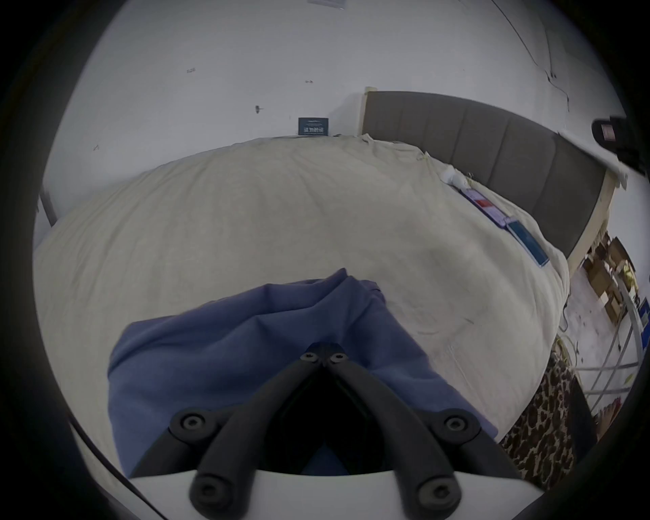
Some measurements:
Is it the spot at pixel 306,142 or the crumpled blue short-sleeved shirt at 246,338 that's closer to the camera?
Closer: the crumpled blue short-sleeved shirt at 246,338
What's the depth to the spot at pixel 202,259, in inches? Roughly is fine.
Somewhere near 8 in.
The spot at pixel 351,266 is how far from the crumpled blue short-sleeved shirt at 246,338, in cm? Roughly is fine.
About 13 cm.
